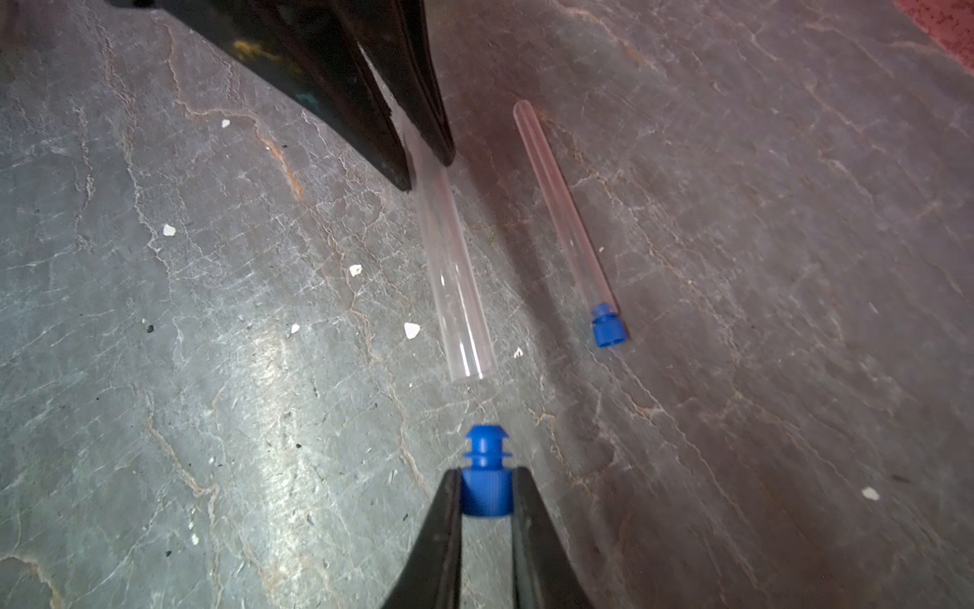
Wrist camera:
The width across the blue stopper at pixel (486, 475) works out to 12 mm.
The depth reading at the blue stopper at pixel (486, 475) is 88 mm.
